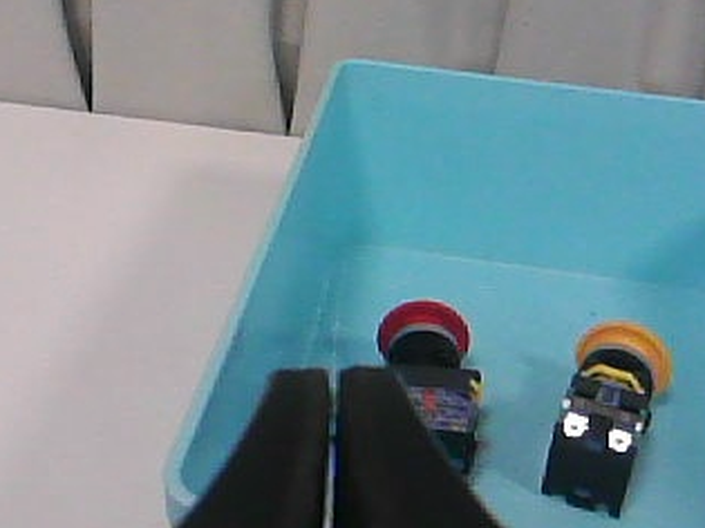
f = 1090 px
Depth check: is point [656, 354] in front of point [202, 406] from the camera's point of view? no
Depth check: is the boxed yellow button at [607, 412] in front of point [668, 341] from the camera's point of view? yes
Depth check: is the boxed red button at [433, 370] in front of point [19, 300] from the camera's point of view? yes
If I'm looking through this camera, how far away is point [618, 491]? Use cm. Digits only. 40.3
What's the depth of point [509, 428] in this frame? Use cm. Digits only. 44.9
